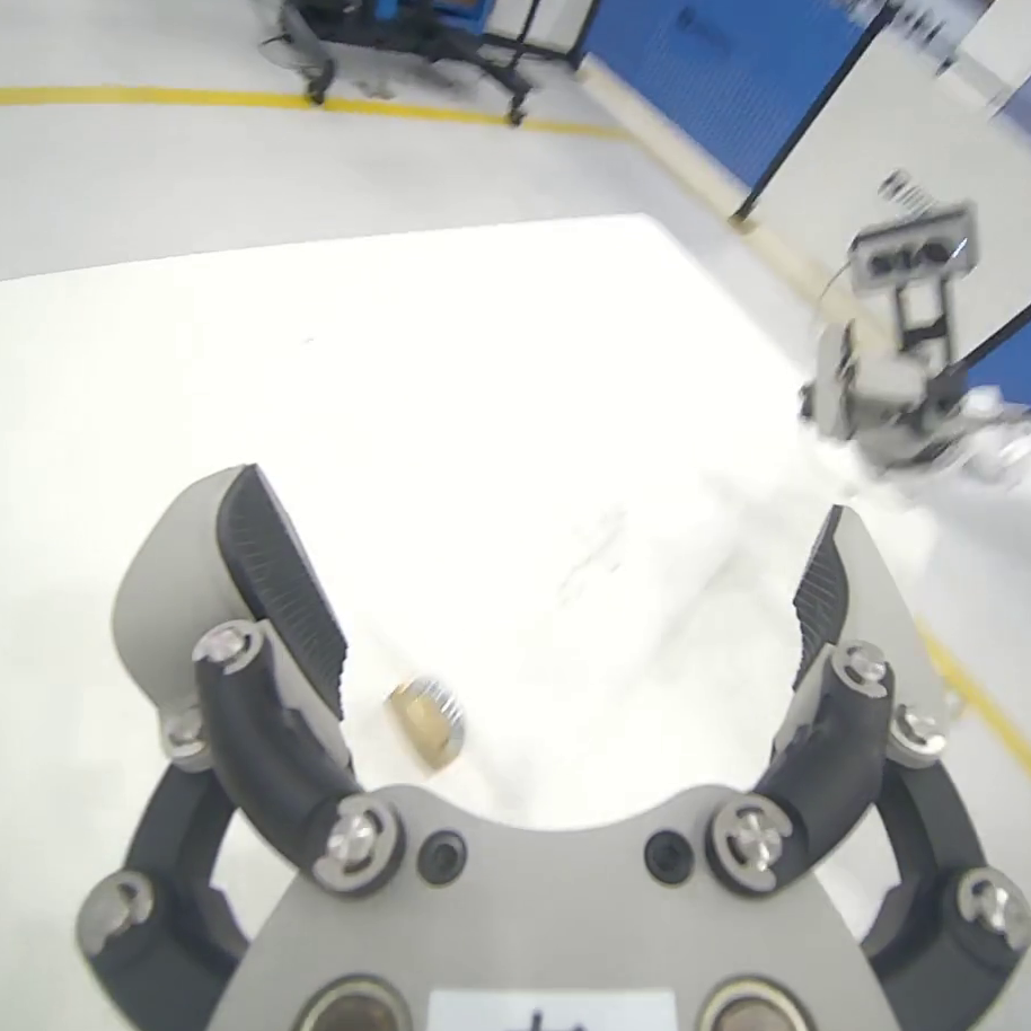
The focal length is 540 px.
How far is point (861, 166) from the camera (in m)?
2.432
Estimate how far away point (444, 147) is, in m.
2.010
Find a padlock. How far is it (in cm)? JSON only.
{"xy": [424, 716], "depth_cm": 26.8}
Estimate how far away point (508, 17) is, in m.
2.778
